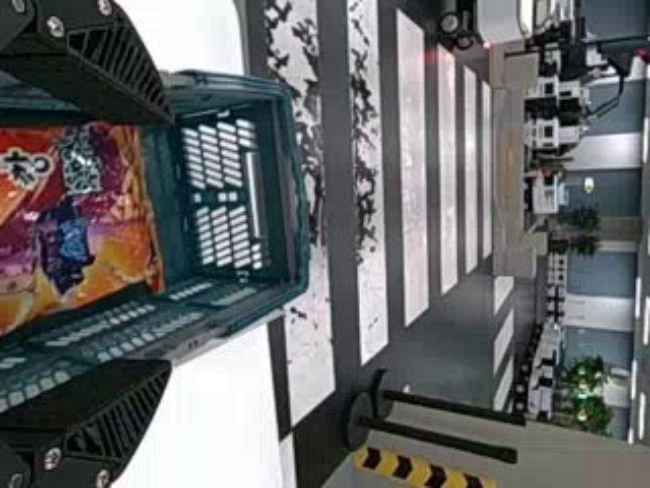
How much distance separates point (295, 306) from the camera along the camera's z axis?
203.6cm

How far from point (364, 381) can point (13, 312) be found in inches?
101.15

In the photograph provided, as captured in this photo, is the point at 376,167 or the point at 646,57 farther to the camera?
the point at 646,57

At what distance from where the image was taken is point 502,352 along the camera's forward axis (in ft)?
24.056

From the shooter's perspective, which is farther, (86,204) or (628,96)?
(628,96)

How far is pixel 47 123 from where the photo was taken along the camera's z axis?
33.3cm

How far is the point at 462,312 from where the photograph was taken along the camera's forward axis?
480.7 cm

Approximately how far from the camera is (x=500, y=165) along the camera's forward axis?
6.443 metres

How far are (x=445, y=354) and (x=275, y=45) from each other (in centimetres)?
338.8

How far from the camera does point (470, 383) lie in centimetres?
527.1

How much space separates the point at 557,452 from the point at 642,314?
1124.8 cm

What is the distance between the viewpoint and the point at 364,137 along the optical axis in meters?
2.605

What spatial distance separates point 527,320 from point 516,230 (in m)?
4.311

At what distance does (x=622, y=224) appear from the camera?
40.971ft

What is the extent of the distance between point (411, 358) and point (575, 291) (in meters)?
11.908

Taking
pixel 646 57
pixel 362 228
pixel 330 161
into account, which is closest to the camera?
pixel 330 161

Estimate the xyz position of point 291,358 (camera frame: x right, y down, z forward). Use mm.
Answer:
(-154, 527, 2028)

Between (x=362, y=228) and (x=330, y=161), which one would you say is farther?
(x=362, y=228)

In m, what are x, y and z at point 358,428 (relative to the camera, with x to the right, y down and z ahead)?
(0.196, 1.075, 2.568)

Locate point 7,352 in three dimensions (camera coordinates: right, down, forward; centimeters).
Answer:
(-23.4, 8.0, 32.6)

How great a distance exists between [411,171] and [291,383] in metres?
1.912

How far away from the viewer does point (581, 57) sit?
27.742ft

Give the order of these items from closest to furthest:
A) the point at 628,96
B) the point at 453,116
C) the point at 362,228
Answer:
the point at 362,228
the point at 453,116
the point at 628,96
